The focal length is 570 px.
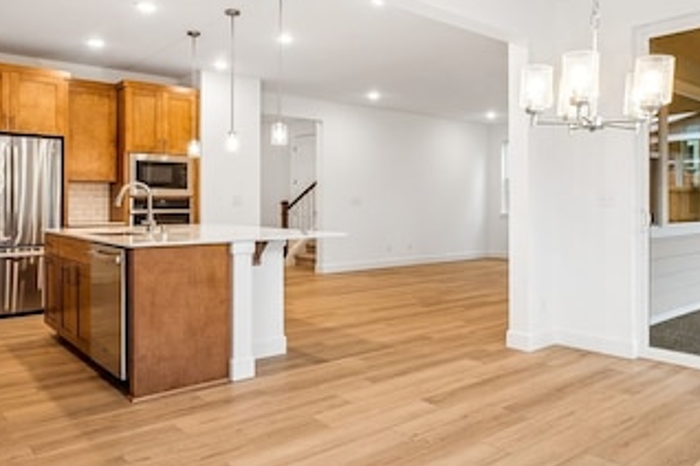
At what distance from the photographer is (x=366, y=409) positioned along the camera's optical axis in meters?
3.27

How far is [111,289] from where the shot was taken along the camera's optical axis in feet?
12.0

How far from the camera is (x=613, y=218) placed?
4.37m

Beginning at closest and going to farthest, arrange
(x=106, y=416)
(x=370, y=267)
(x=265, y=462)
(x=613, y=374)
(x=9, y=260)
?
1. (x=265, y=462)
2. (x=106, y=416)
3. (x=613, y=374)
4. (x=9, y=260)
5. (x=370, y=267)

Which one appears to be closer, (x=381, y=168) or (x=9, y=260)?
(x=9, y=260)

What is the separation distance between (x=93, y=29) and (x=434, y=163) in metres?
6.89

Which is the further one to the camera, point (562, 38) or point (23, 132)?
point (23, 132)

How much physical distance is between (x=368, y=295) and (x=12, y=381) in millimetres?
4212

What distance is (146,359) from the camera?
11.4ft

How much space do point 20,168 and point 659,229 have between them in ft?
19.8

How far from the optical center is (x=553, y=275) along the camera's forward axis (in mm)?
4721

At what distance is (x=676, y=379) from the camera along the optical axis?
12.5ft

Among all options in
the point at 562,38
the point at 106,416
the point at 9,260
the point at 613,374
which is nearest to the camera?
the point at 106,416

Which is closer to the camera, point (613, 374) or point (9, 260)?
point (613, 374)

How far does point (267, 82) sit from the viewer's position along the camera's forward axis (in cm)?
794

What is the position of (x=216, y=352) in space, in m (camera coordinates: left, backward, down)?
(0.87, -3.76, 0.77)

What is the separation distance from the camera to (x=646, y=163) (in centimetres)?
429

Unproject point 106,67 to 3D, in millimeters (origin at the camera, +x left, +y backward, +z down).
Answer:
(2997, -6968, -2066)

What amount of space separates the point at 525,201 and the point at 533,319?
954mm

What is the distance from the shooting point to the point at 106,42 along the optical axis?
5957 millimetres

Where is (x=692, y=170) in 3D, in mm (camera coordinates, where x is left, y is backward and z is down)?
(-2964, -4847, -553)

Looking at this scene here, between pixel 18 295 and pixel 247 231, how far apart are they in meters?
3.06

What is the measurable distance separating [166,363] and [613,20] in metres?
4.08
